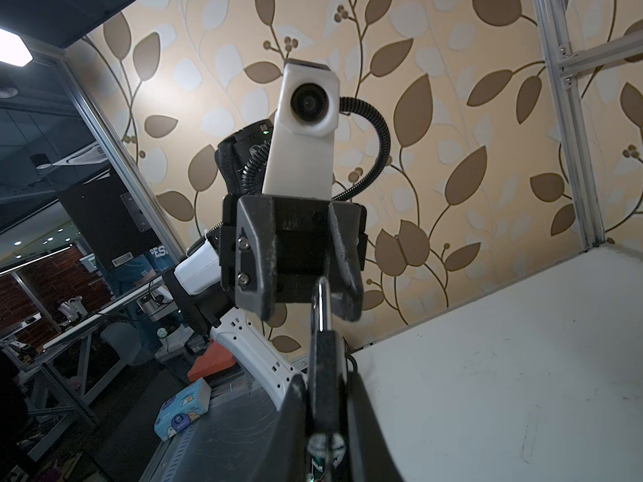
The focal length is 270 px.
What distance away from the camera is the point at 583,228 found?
2.319ft

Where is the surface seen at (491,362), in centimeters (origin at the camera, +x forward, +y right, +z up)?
(54.2, 34.4, -23.0)

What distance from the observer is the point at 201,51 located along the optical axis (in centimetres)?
62.0

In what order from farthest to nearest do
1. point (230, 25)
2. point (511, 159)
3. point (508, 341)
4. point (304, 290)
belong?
point (511, 159) → point (230, 25) → point (508, 341) → point (304, 290)

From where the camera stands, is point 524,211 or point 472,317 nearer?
point 472,317

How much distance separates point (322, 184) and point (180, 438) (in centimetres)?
89.9

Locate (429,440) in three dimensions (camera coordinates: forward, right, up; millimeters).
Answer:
(476, 189, -327)

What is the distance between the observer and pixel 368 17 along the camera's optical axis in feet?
1.95

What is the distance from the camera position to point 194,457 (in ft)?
2.27

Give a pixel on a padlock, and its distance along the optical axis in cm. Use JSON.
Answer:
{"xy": [324, 350], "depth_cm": 9.2}

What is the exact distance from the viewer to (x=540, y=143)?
0.66m

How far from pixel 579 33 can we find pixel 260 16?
685 mm

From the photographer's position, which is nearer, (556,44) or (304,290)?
(304,290)

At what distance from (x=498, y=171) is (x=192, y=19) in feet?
2.65

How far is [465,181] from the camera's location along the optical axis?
2.271ft

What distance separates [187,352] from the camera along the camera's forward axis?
130.3cm

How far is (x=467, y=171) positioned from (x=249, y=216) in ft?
2.28

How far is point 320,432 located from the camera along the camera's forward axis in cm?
7.5
